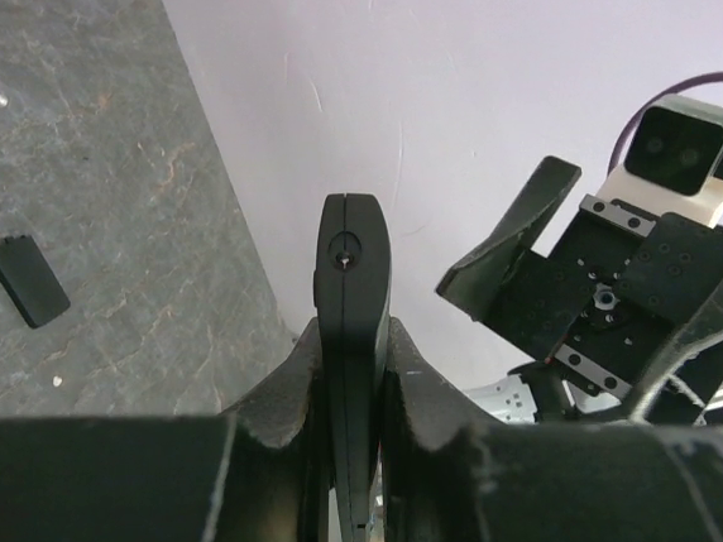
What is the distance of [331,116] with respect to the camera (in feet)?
2.52

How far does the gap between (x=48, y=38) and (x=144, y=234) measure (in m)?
0.19

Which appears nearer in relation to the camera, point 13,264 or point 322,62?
point 13,264

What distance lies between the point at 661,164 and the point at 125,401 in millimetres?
398

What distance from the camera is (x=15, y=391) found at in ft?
0.97

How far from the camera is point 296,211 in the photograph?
0.80 m

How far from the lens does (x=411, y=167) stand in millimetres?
778

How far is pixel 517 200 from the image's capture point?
0.26 m

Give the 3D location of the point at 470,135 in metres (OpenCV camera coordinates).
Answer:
(0.169, -0.210, 0.763)

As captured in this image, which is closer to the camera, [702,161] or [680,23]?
[702,161]

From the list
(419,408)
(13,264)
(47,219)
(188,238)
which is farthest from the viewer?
(188,238)

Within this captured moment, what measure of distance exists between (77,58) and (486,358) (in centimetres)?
70.6

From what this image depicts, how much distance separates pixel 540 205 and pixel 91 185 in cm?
37.0

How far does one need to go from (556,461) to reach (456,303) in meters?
0.20

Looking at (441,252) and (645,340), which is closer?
(645,340)

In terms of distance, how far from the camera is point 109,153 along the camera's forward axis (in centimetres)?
46.7

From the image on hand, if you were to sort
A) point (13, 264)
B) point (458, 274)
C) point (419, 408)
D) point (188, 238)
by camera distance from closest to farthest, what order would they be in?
1. point (419, 408)
2. point (458, 274)
3. point (13, 264)
4. point (188, 238)

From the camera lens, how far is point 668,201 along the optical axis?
0.869ft

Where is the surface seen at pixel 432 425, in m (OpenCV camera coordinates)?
(0.010, 0.023, 0.073)

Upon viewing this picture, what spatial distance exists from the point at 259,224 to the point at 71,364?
47.9 centimetres

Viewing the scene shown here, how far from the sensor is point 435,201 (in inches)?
31.01

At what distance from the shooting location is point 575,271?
0.27 m

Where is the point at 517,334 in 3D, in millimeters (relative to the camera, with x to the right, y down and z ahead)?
(84, 34, 268)
